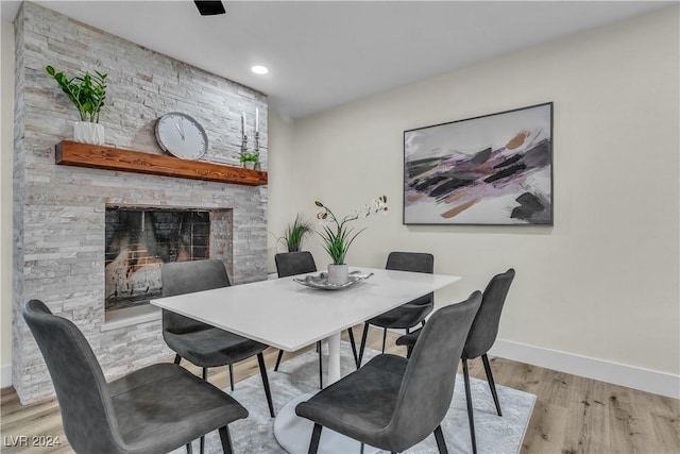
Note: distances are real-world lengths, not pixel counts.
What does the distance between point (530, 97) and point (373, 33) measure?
4.43 ft

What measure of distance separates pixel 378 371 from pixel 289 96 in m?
3.08

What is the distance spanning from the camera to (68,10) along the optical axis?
7.30 ft

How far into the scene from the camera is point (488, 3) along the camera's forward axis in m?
2.15

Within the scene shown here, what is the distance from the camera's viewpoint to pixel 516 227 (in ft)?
8.94

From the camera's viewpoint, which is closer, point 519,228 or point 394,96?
point 519,228

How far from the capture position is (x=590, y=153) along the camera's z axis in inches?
95.6

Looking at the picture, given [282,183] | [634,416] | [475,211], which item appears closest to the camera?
[634,416]

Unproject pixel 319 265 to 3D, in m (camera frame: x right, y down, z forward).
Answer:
(-0.26, 0.47, 4.14)

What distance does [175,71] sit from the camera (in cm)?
288

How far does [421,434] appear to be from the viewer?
1032 mm

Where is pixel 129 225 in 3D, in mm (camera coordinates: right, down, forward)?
(-1869, -9, 2969)

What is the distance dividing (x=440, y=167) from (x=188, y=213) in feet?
8.14

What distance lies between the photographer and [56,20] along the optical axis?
2.26 metres

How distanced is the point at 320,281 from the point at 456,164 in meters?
1.76

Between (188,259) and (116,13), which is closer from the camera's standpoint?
(116,13)

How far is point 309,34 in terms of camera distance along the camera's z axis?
248cm

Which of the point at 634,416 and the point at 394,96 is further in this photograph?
the point at 394,96

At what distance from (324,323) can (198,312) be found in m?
0.56

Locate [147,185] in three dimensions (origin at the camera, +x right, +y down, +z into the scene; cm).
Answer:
(-155, -33, 270)

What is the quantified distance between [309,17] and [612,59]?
7.00 feet

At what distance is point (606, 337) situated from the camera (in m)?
2.38

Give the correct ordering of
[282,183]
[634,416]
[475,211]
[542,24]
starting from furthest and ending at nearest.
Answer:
[282,183] → [475,211] → [542,24] → [634,416]
